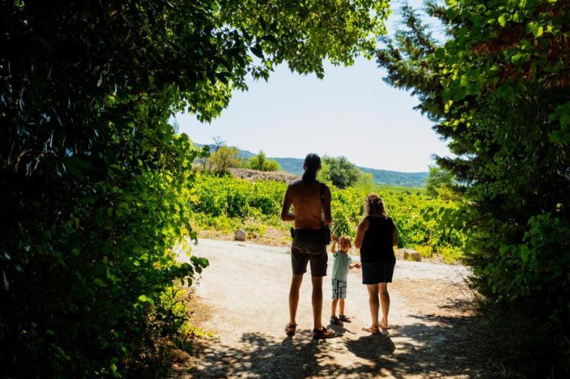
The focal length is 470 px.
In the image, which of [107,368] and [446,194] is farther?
[446,194]

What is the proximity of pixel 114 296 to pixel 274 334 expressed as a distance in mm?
3486

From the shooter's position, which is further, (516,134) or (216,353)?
(216,353)

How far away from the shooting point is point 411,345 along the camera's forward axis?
6.34 m

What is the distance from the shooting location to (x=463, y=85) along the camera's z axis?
300cm

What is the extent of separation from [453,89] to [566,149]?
2590 millimetres

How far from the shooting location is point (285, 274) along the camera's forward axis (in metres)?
11.2

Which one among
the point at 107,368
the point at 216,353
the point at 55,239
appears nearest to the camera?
the point at 55,239

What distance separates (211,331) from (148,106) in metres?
3.82

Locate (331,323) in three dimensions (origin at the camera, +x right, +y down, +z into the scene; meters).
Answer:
(0.68, 1.94, 6.97)

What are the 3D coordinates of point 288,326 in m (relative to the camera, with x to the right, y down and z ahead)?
(0.06, 1.83, 6.41)

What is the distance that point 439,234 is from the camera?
16003 mm

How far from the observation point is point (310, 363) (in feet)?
17.9

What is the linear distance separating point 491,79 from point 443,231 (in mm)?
1803

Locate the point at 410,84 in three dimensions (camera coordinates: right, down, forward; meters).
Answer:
(2.42, -2.03, 8.90)

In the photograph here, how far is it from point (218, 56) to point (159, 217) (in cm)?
193

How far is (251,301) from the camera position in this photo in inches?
323

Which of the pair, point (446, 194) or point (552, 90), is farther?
point (446, 194)

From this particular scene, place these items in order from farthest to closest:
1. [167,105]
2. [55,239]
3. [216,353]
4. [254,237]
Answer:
1. [254,237]
2. [216,353]
3. [167,105]
4. [55,239]

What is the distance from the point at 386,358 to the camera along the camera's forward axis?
18.9ft

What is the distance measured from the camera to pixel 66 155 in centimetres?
198

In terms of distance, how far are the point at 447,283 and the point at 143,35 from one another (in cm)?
943

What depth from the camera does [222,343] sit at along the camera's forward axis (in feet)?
20.0
